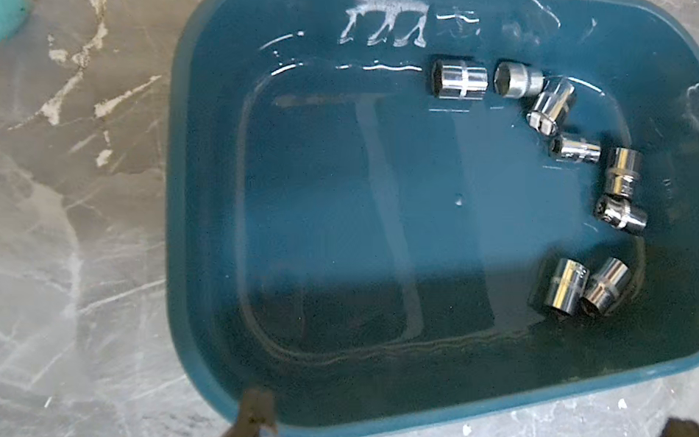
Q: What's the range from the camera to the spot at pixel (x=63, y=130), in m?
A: 0.235m
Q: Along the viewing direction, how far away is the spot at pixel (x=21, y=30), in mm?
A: 237mm
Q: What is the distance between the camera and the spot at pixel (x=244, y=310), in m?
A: 0.230m
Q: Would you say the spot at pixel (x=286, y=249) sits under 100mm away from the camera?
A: no
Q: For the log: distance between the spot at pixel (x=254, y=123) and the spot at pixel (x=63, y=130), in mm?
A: 75mm
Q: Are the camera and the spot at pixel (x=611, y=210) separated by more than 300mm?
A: no
